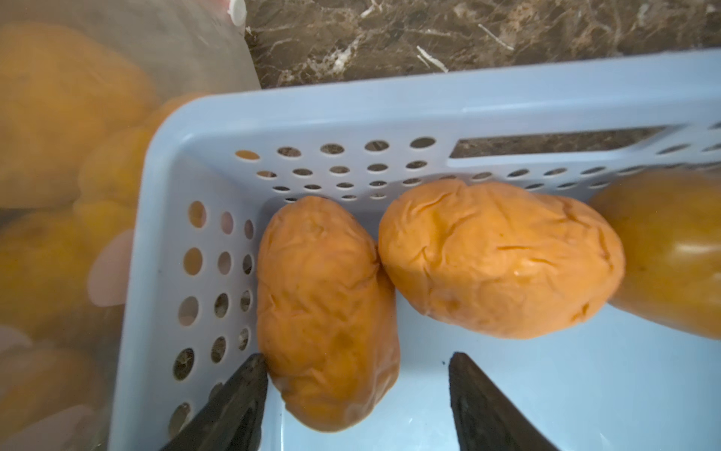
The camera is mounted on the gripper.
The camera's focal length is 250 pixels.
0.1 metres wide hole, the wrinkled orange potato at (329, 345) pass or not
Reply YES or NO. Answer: YES.
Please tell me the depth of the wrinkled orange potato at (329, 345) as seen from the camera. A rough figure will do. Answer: 9 centimetres.
